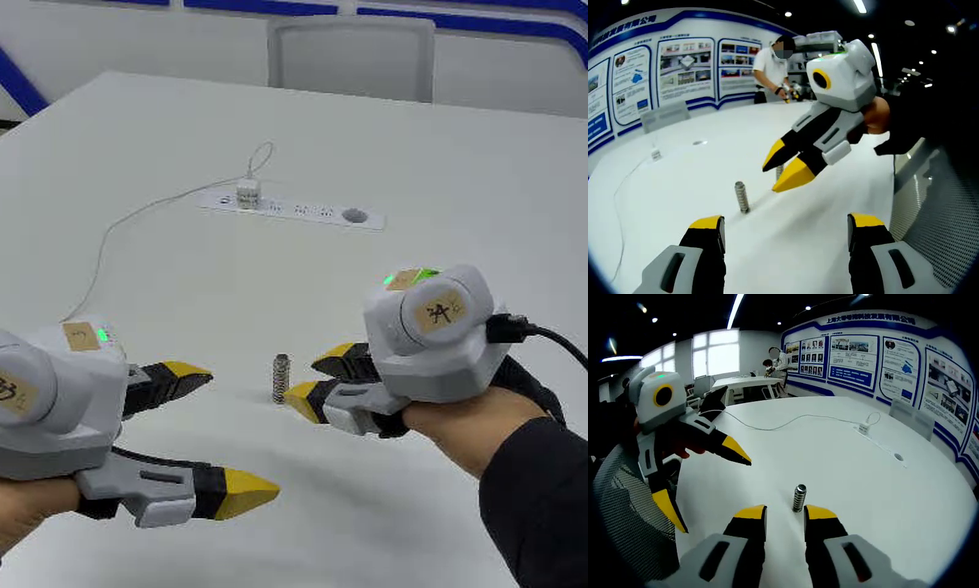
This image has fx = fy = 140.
Say the depth of the spot at pixel (664, 172). Roughly is fine. Answer in a sentence.
Answer: From where the picture was taken, the spot at pixel (664, 172) is about 28 cm away.
how far away is the spring located at (740, 197) from the camera in this shot
Roughly is fine. Answer in a sentence.
Answer: The camera is separated from the spring located at (740, 197) by 19 cm.
What's the camera depth reading for the spot at pixel (724, 103)? Roughly is fine. Answer in a sentence.
Answer: The image puts the spot at pixel (724, 103) at a depth of 227 cm.
How far does the camera sit from the spot at pixel (853, 76)? Roughly is fine. Answer in a sentence.
Answer: The range from the camera to the spot at pixel (853, 76) is 12 cm.
Which is at less depth: the spot at pixel (712, 215) or the spot at pixel (772, 75)? Answer in a sentence.
Answer: The spot at pixel (712, 215) and the spot at pixel (772, 75) differ in depth, and the closer of them is the spot at pixel (712, 215).
